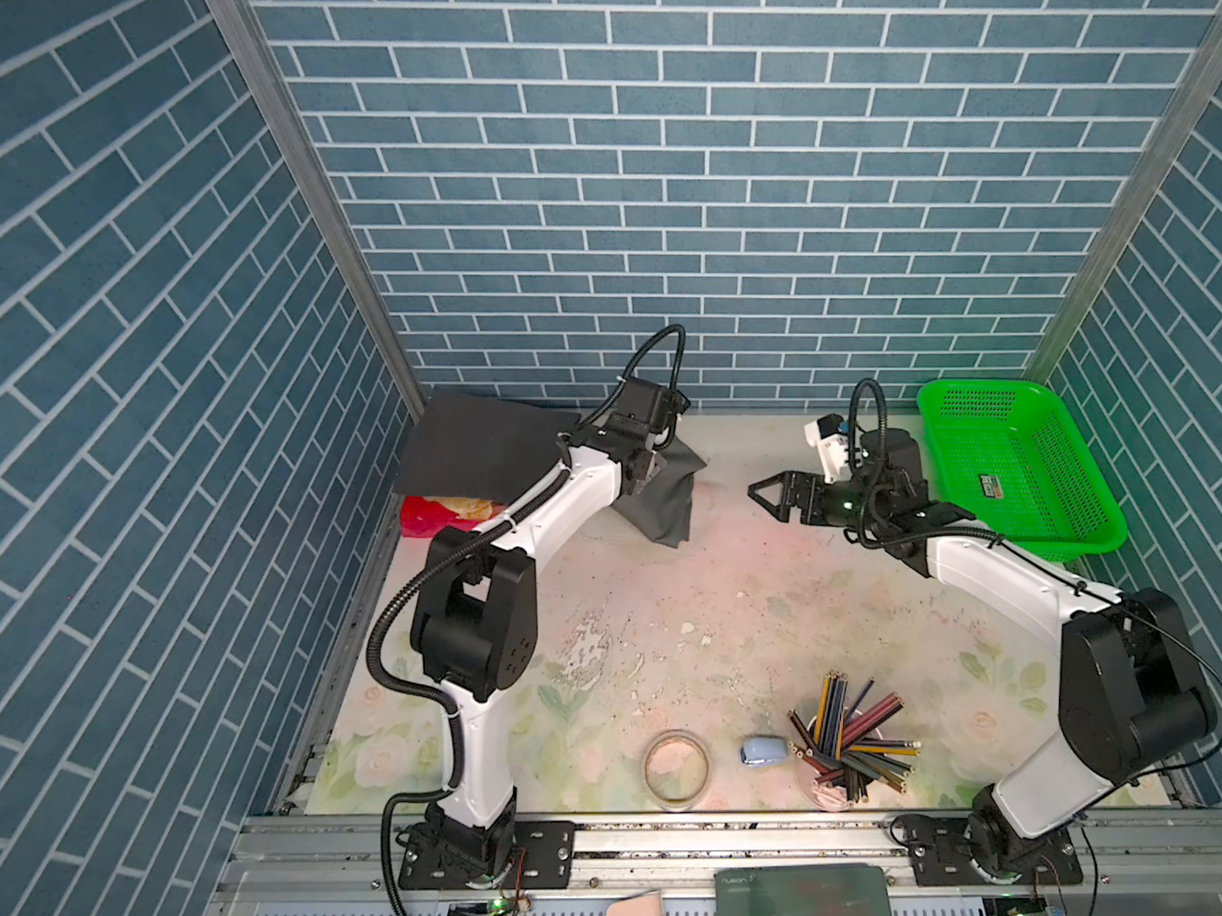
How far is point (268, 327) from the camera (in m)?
0.820
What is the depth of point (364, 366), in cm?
107.2
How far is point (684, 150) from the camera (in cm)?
87.4
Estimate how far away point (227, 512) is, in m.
0.743
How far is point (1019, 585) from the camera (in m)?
0.547
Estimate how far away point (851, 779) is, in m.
0.715
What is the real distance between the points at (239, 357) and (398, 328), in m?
0.361
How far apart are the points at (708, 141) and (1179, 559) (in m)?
0.872
